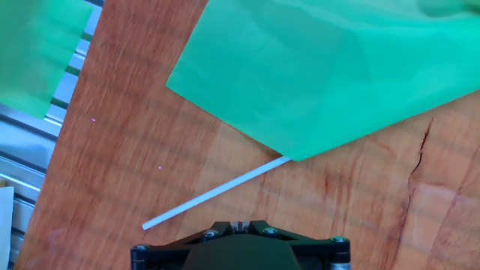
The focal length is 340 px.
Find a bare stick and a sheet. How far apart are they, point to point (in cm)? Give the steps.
Bare stick: pixel (214, 193), depth: about 38.2 cm
Sheet: pixel (329, 75), depth: about 36.4 cm
Difference in the image plane: about 18.0 cm
Depth difference = 38.2 - 36.4 = 1.8 cm
Distance = sqrt(difference in the image plane^2 + depth difference^2) = sqrt(18.0^2 + 1.8^2) = 18.1 cm
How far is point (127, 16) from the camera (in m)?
0.370
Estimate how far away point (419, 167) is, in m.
0.377
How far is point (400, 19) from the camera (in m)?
0.357
